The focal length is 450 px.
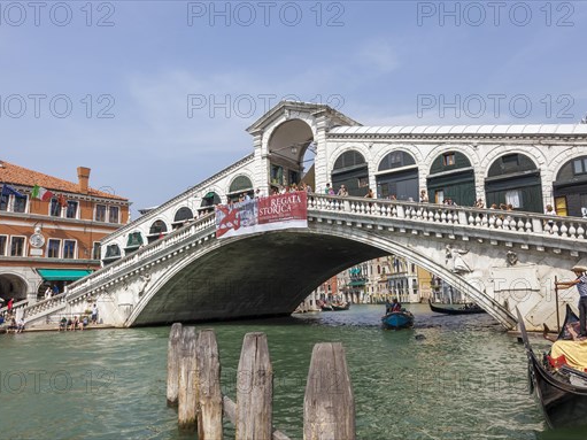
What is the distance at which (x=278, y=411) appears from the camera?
708cm

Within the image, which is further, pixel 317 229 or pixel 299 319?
pixel 299 319

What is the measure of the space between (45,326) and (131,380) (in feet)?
53.1

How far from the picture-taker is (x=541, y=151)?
16264mm

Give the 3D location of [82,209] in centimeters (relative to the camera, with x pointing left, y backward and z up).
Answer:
(1461, -3154, 72)

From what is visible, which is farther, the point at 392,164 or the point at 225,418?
the point at 392,164

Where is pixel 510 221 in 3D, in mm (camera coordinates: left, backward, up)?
(-6458, -13378, -33)

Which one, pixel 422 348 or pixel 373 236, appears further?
pixel 373 236

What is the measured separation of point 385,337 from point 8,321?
18.6 meters

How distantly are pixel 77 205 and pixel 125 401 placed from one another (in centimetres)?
2650

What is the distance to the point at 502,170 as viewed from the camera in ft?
56.2

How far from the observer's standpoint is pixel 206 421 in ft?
17.3

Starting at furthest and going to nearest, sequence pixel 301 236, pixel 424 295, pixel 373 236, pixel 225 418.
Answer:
1. pixel 424 295
2. pixel 301 236
3. pixel 373 236
4. pixel 225 418

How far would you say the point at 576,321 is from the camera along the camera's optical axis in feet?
26.5

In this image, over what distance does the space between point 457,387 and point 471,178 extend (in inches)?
450

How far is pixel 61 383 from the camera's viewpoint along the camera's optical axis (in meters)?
9.67

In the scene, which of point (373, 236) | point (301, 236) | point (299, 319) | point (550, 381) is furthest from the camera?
point (299, 319)

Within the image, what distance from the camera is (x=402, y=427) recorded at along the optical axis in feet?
20.4

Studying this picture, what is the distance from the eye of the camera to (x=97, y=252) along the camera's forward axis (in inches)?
1254

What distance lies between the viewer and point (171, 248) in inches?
831

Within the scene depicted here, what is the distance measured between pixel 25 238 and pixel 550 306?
28.8m

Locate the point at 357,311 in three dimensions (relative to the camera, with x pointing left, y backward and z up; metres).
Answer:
(-6.70, -47.04, -9.56)

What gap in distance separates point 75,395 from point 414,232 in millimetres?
10893
